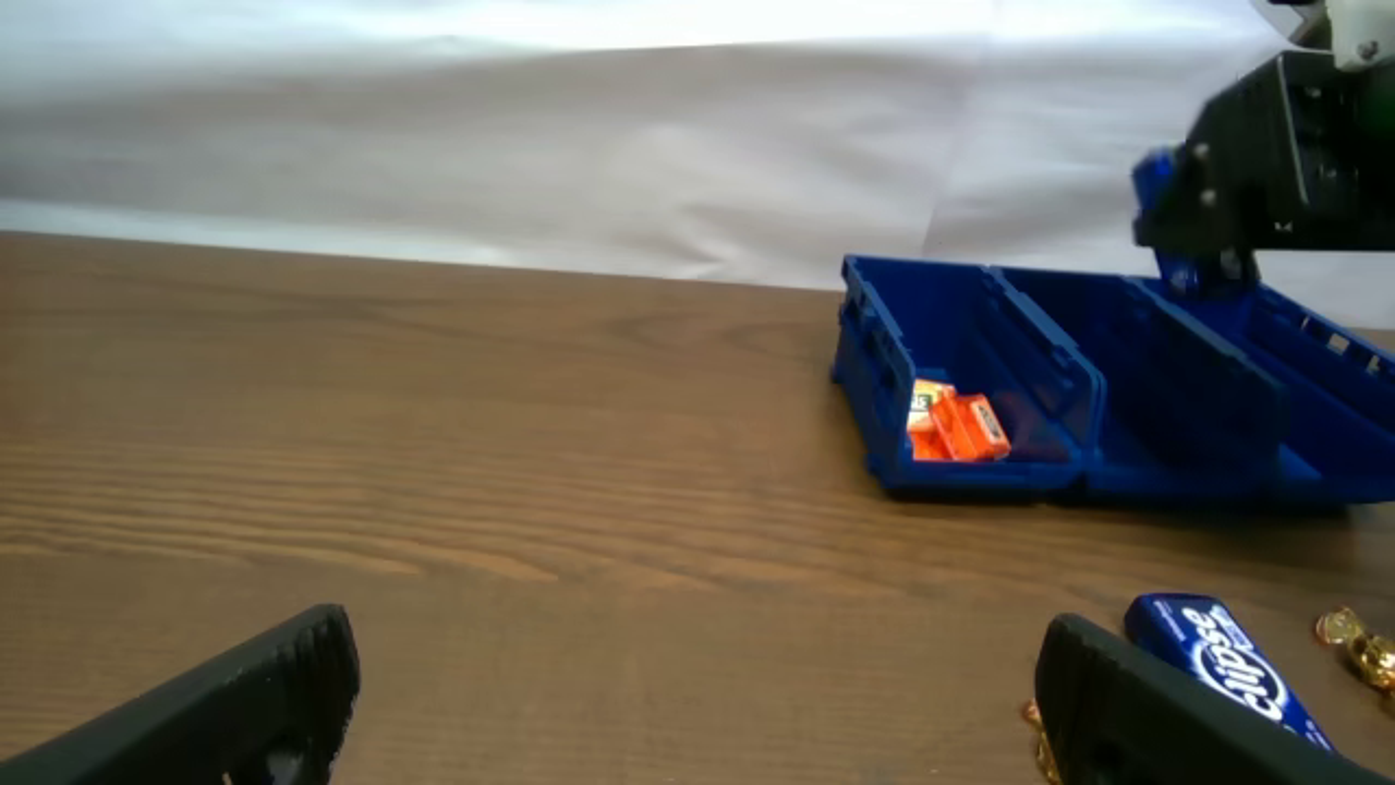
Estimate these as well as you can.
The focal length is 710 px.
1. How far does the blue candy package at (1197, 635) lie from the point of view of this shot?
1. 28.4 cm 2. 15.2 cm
1
